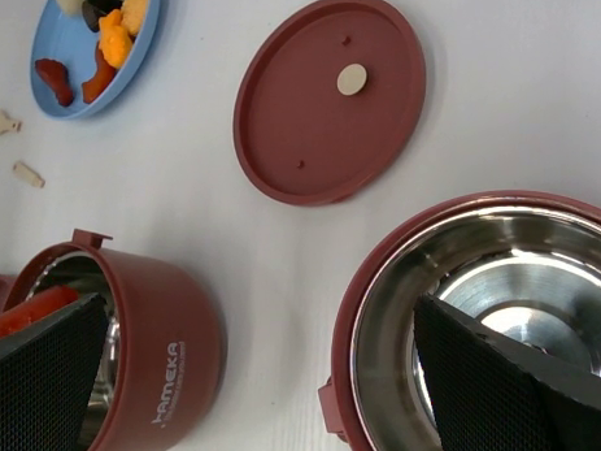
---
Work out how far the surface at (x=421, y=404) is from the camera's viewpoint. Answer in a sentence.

The range from the camera to the surface at (x=421, y=404) is 261mm.

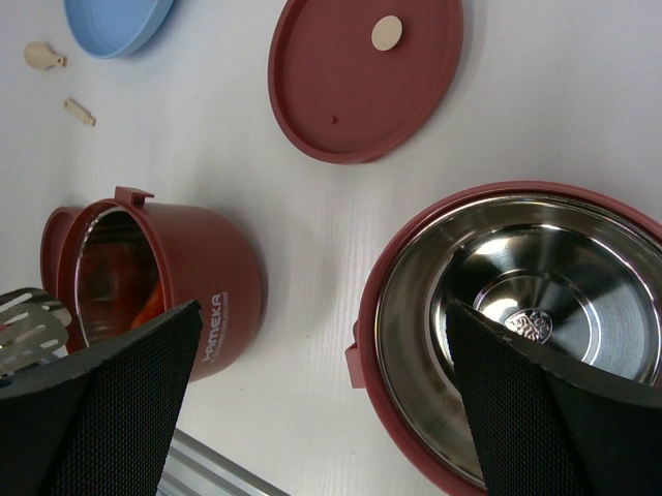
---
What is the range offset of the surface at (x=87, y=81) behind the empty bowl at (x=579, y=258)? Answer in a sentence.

The range offset of the surface at (x=87, y=81) beyond the empty bowl at (x=579, y=258) is 271mm.

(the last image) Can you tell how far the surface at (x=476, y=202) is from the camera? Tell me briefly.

The surface at (x=476, y=202) is at a depth of 180mm.

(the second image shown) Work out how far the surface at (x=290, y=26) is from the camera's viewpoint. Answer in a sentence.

Seen from the camera, the surface at (x=290, y=26) lies at a depth of 298mm.

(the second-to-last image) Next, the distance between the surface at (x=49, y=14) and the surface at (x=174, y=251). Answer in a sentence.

The distance of the surface at (x=49, y=14) from the surface at (x=174, y=251) is about 345mm.

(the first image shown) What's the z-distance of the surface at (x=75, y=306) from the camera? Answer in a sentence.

Seen from the camera, the surface at (x=75, y=306) lies at a depth of 127mm.

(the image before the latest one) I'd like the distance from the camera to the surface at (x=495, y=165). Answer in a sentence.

Relative to the camera, the surface at (x=495, y=165) sits at a depth of 284mm.

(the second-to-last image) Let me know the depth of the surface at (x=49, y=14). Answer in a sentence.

The camera sees the surface at (x=49, y=14) at a depth of 551mm.

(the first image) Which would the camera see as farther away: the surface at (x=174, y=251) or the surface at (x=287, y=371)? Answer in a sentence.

Ranking the surface at (x=174, y=251) and the surface at (x=287, y=371) by depth, the farther comes out as the surface at (x=174, y=251).

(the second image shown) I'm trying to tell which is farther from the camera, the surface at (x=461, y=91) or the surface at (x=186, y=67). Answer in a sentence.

Comparing how far the surface at (x=461, y=91) and the surface at (x=186, y=67) are from the camera, the farther is the surface at (x=186, y=67).

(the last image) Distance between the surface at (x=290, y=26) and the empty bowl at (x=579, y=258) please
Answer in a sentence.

A straight line from the surface at (x=290, y=26) to the empty bowl at (x=579, y=258) would be 250mm long.

